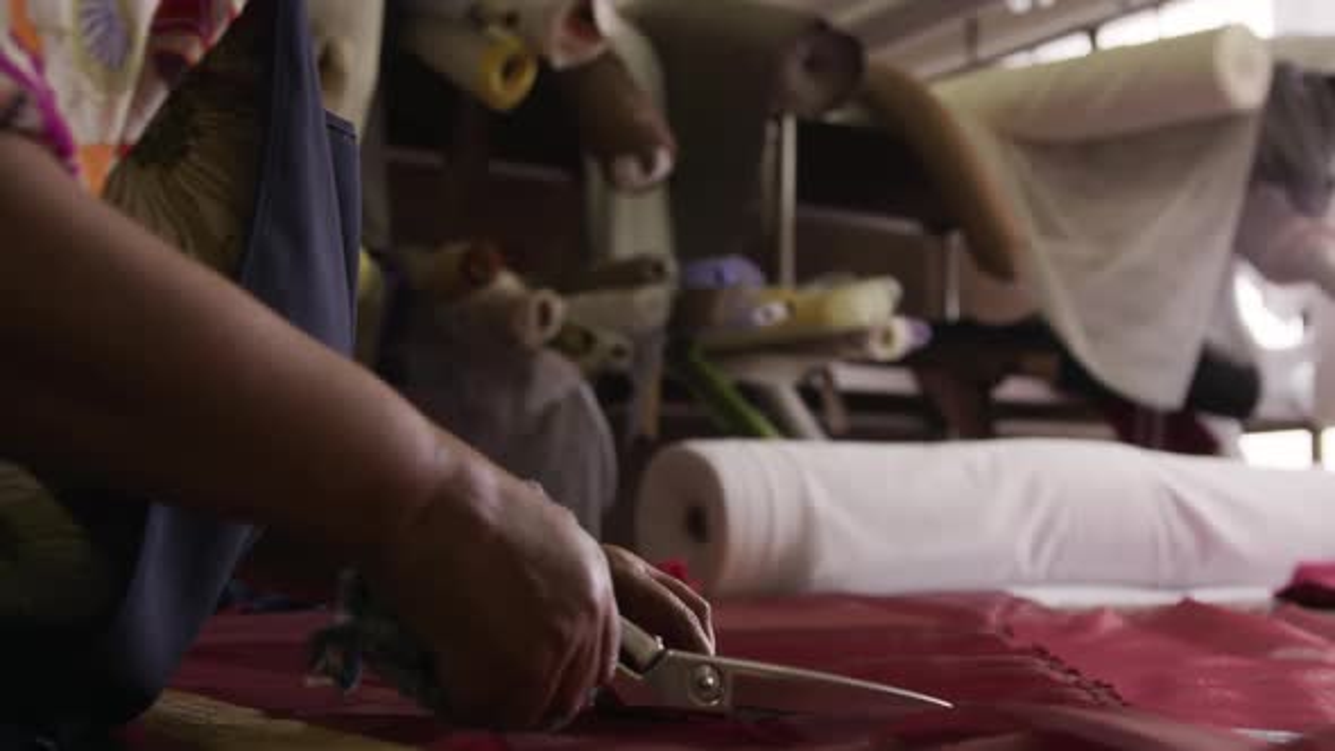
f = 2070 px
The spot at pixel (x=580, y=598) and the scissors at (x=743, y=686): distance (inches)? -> 5.1
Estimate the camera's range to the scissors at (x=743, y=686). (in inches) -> 37.4
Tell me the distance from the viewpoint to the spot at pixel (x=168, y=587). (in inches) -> 35.4
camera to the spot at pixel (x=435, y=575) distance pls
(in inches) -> 33.1
